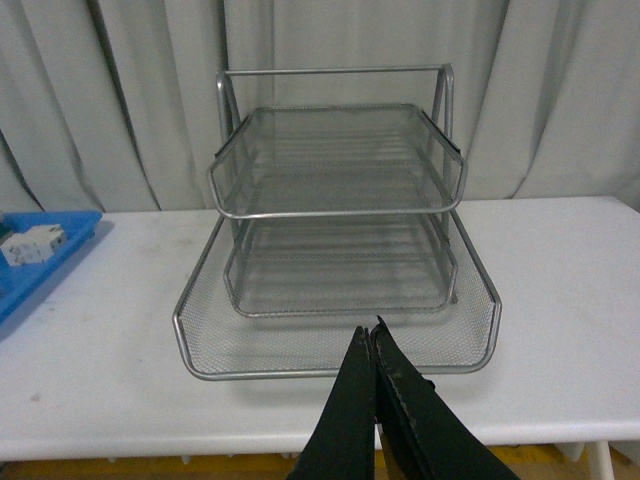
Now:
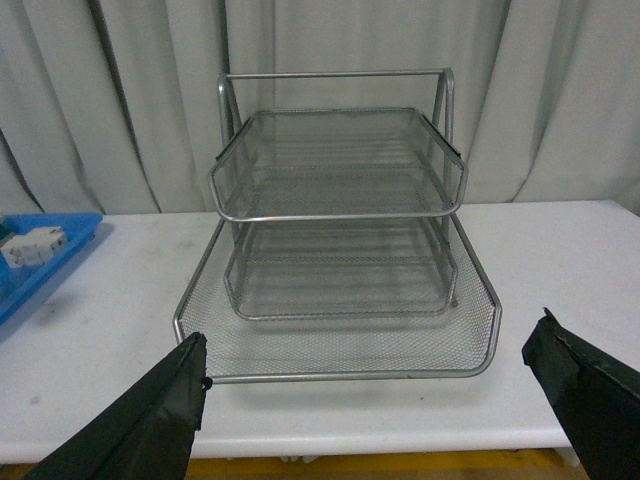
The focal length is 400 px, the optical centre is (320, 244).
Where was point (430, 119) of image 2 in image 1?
[430, 115]
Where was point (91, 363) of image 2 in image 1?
[91, 361]
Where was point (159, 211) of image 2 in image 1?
[158, 209]
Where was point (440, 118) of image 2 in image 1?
[439, 114]
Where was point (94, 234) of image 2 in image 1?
[94, 232]
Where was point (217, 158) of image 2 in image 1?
[216, 155]
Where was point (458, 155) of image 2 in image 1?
[458, 151]
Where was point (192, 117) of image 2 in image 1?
[191, 114]
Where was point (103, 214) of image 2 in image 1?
[102, 212]
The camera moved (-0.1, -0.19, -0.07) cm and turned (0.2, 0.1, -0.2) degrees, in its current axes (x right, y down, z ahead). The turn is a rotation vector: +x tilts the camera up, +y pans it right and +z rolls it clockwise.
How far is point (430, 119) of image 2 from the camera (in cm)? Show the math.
Match in image 1: (430, 115)
Lens distortion: small
With the camera's turn undone = (430, 115) rotated by (-0.2, -0.1, 0.2) degrees = (430, 117)
Shift in y = 117 - 119 = -2 px, too small to triangulate
Depth by eye: about 63.8 cm
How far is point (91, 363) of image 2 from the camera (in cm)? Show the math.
Match in image 1: (91, 361)
Lens distortion: small
With the camera's turn undone = (91, 361) rotated by (-0.2, -0.1, 0.2) degrees = (89, 362)
Shift in x = 89 - 91 = -2 px, too small to triangulate
Depth by eye: about 45.4 cm
